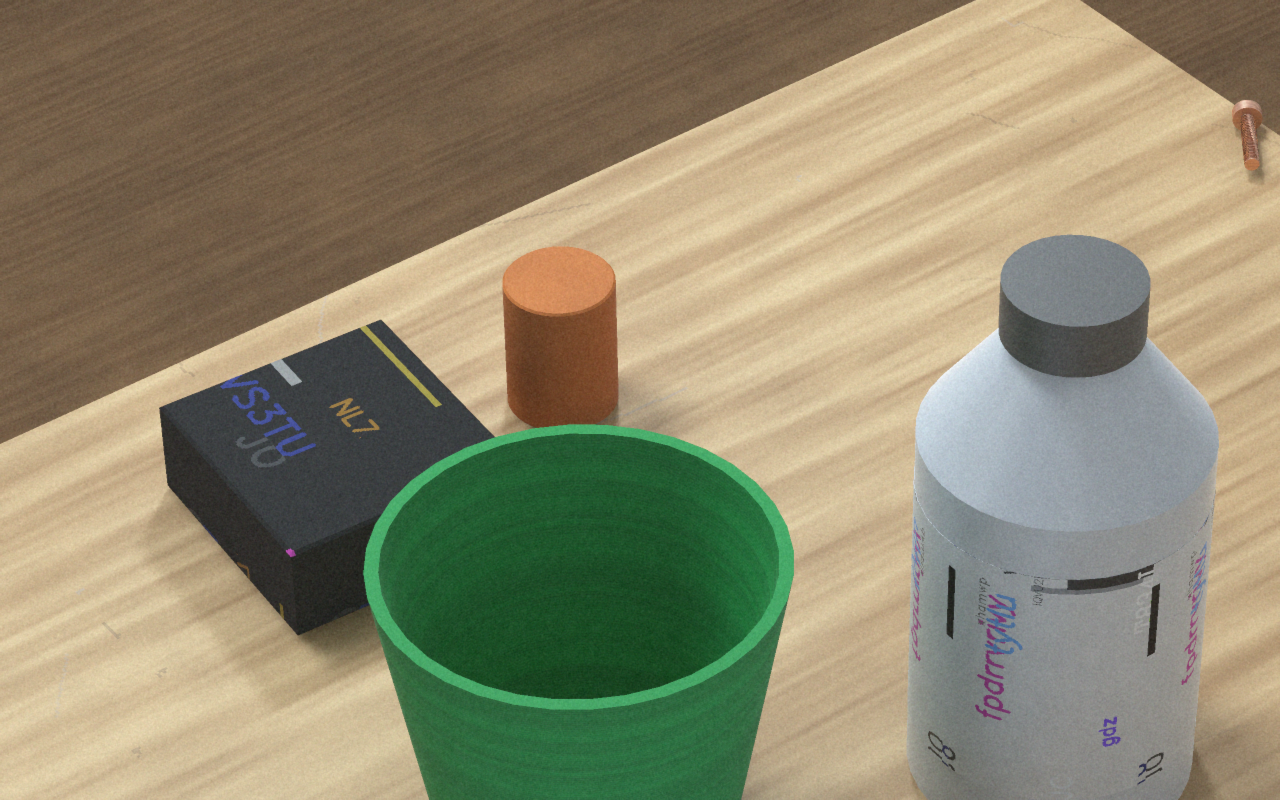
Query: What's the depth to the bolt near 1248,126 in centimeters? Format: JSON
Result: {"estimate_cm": 115.8}
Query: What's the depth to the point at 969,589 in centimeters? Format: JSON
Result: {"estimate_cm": 93.0}
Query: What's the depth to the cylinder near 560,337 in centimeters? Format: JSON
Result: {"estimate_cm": 105.9}
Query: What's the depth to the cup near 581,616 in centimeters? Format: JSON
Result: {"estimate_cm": 97.7}
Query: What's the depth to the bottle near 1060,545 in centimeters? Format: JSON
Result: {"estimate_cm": 91.2}
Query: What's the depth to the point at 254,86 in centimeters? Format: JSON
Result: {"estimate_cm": 277.9}
